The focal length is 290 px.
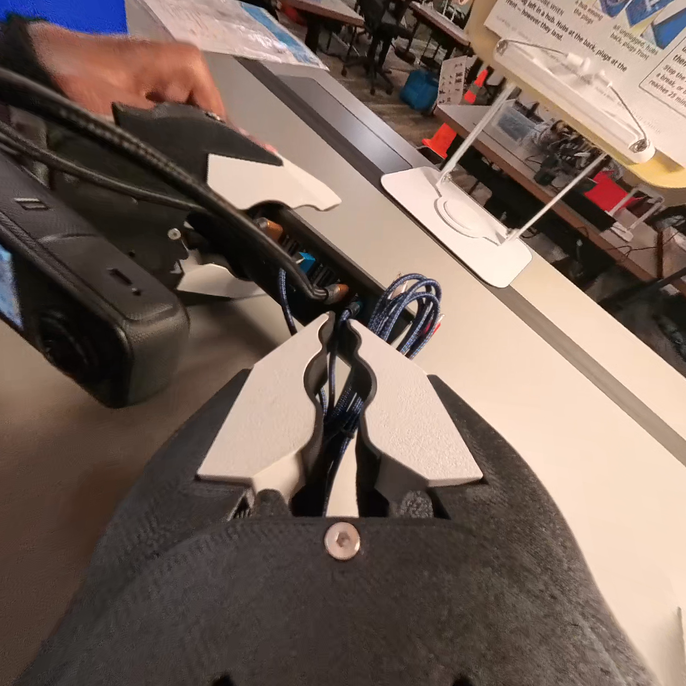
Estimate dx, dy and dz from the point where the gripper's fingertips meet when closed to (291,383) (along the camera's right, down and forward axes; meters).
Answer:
(-0.015, 0.026, -0.063)

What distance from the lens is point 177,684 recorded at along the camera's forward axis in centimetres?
3.7

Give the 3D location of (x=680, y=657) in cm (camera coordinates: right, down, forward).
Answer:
(23.2, 21.6, 19.8)

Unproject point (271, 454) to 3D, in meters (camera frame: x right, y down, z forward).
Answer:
(-0.017, 0.027, 0.069)

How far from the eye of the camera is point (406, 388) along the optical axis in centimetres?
9.0

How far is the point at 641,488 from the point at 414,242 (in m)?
0.335

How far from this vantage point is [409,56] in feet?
15.344

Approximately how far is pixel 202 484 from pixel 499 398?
0.888 ft

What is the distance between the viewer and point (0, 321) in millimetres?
160

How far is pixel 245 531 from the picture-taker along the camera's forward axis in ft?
0.169

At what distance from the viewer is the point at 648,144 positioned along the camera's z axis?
292 millimetres

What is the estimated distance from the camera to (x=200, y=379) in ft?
0.600

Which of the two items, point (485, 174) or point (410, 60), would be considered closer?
point (485, 174)

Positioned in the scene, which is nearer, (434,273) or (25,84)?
(25,84)

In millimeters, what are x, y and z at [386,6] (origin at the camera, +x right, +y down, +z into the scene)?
(420, -3232, 2765)

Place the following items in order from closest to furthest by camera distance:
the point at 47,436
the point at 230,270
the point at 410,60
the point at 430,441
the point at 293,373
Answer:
the point at 430,441 → the point at 293,373 → the point at 47,436 → the point at 230,270 → the point at 410,60

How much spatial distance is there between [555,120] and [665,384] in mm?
1745

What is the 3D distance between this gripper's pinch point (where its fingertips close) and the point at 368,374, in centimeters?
6.2

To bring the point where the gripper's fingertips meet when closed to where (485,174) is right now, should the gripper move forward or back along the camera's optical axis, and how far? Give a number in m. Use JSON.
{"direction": "forward", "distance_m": 1.327}

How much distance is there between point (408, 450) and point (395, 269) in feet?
0.874

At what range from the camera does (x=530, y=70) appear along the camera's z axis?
1.066 feet

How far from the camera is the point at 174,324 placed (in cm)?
8.5

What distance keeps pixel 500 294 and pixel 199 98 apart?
35.2cm

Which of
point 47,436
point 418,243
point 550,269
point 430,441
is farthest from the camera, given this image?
point 550,269

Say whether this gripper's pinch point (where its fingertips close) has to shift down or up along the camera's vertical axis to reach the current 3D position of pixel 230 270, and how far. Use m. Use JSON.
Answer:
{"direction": "up", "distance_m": 0.035}

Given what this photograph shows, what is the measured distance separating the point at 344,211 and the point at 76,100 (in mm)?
253

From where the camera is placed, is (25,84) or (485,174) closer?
(25,84)
